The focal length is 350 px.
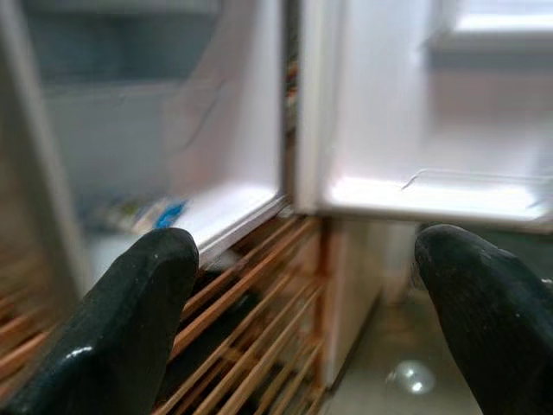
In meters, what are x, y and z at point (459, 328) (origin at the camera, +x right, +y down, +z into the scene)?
(0.041, 0.027, 0.079)

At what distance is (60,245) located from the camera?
0.928ft

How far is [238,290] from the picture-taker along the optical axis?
430 millimetres

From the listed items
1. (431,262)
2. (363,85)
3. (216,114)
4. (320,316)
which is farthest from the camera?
(320,316)

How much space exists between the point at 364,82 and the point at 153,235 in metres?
0.45

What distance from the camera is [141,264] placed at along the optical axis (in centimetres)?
7.3

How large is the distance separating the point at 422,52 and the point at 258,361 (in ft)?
1.70

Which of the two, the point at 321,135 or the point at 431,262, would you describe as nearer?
the point at 431,262

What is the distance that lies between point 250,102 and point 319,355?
0.60 m

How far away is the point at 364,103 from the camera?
19.09 inches

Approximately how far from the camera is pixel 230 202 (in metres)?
0.54

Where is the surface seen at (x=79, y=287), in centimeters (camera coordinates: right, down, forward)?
(-17.5, 7.1, 30.6)

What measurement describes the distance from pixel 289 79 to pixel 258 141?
10.8 centimetres

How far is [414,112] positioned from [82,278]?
17.17 inches

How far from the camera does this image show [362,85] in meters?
0.48

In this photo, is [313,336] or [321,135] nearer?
[321,135]

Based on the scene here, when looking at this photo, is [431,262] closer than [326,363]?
Yes

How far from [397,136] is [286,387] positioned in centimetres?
57.9

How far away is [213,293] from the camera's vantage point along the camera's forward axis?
418 mm

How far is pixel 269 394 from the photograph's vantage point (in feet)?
2.21

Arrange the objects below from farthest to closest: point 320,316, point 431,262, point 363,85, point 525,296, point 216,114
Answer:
point 320,316, point 216,114, point 363,85, point 431,262, point 525,296

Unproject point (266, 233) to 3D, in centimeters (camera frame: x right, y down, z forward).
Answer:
(-2.0, 4.1, 53.9)

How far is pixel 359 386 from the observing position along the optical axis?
36.41 inches
